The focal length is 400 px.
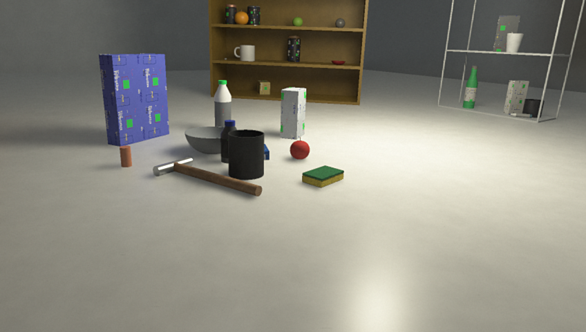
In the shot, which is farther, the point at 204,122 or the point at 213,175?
the point at 204,122

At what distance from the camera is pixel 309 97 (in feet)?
7.94

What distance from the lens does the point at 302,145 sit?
46.05 inches

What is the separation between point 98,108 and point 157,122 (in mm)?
693

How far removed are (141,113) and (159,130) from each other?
0.10m

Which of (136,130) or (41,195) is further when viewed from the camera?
(136,130)

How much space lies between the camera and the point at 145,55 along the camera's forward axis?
1.29 m

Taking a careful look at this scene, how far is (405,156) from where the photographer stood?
1.27m

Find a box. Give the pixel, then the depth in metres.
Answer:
(134, 97), 1.278 metres

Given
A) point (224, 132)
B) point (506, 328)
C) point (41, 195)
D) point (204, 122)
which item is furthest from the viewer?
point (204, 122)

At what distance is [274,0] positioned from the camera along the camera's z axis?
8.021ft

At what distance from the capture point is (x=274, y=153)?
1247mm

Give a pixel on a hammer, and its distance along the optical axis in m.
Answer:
(206, 176), 0.970 m

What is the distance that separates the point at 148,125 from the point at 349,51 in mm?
1509

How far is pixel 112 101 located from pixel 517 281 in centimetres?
114.5

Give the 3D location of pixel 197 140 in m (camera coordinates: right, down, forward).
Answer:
(-0.277, -0.075, 1.163)

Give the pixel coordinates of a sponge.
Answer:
[323, 176]

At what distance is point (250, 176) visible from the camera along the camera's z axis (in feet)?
3.30

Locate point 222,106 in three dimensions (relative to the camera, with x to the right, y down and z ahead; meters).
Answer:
(-0.259, -0.218, 1.483)

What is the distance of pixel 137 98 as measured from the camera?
1.29 m
